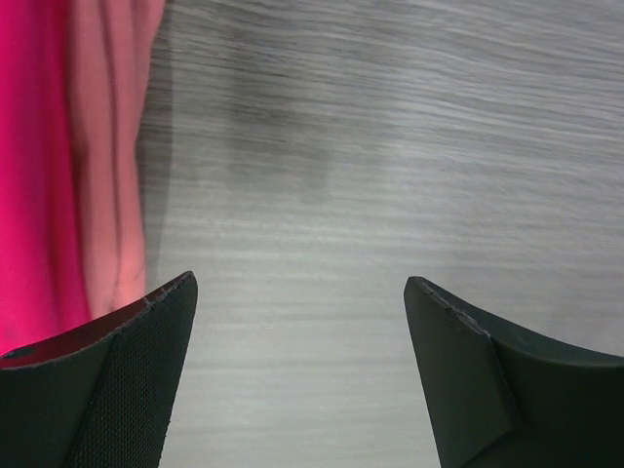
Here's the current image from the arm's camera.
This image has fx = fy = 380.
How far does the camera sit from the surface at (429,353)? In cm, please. About 12.2 centimeters from the camera.
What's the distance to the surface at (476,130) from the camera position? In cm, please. Maybe 19.1 centimeters.
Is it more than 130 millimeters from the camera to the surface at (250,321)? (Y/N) Y
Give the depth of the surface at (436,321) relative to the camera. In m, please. 0.116 meters from the camera.
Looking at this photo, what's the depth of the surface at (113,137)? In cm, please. I'd say 14.6 centimeters.
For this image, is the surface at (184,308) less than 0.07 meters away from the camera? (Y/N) N
